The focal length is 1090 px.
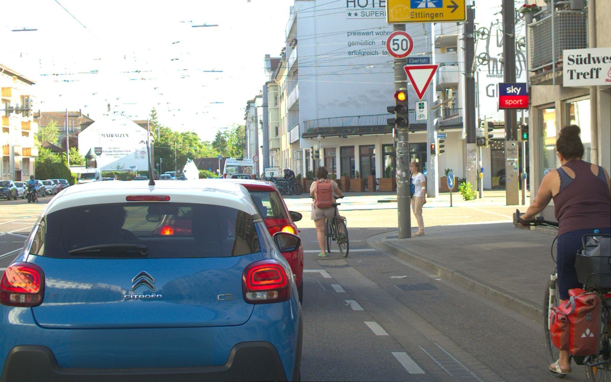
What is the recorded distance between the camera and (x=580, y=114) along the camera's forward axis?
21.0 metres

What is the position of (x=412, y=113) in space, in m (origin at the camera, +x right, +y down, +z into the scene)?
(7.43, -4.97, 74.32)

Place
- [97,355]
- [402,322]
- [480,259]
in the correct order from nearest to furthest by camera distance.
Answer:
[97,355] < [402,322] < [480,259]

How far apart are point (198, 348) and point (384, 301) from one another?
8128mm

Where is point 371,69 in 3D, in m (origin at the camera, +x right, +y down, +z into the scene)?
(4.60, -7.92, 74.06)

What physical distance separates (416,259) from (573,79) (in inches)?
158

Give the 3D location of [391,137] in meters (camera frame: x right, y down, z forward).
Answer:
(5.71, -3.19, 70.42)

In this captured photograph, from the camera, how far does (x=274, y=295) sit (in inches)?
229

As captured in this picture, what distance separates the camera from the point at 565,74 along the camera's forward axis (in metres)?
19.2

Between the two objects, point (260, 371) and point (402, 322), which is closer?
point (260, 371)

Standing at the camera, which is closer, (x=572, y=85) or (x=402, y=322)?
(x=402, y=322)

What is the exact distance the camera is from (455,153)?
222ft

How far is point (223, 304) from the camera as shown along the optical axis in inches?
222

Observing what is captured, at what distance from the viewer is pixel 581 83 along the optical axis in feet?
58.3

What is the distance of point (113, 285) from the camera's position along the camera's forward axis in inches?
220

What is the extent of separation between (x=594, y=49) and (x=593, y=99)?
7.94ft

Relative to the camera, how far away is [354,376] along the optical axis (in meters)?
8.29

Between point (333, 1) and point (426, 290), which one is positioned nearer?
point (426, 290)

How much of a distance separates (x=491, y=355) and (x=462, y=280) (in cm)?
572

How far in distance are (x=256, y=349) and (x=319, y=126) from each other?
68805mm

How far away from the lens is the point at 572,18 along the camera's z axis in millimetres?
19065

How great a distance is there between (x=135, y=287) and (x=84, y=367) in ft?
1.54

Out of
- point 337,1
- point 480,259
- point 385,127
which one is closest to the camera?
point 480,259
